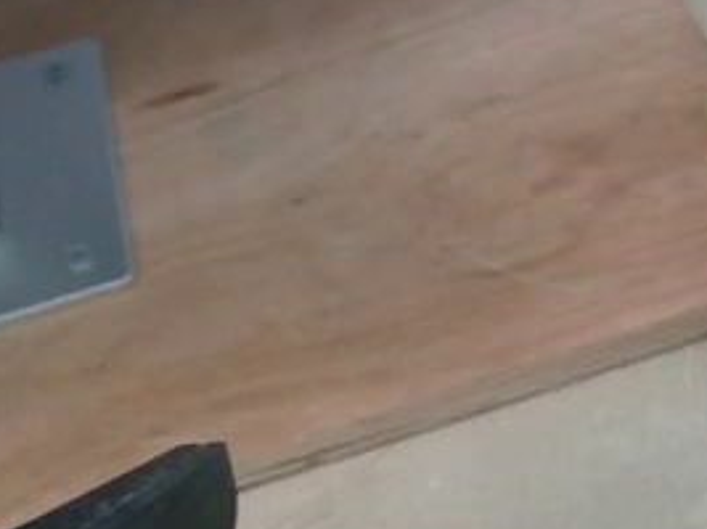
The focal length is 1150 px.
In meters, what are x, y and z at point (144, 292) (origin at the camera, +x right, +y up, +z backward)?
(-0.051, -0.007, -0.305)

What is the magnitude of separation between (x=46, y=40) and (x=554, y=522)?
0.224m

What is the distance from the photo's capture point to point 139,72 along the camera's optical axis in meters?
0.359

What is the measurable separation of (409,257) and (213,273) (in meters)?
0.050

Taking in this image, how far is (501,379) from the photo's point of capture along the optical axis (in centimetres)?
26.8

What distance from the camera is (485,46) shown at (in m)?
0.336

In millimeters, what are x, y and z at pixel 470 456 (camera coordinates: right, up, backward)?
(28, -45, -269)

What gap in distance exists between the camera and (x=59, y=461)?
0.918ft

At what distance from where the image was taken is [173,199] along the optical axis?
1.059 ft

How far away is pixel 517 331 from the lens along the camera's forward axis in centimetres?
27.3

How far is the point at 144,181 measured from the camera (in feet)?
1.083

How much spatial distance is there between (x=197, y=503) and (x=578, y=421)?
5.82 inches

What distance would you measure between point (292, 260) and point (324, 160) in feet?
0.113

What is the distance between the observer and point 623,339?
26.7 cm

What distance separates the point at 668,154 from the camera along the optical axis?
296mm

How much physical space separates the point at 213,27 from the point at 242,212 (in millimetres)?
79

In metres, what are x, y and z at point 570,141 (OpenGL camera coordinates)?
(0.059, 0.033, -0.306)
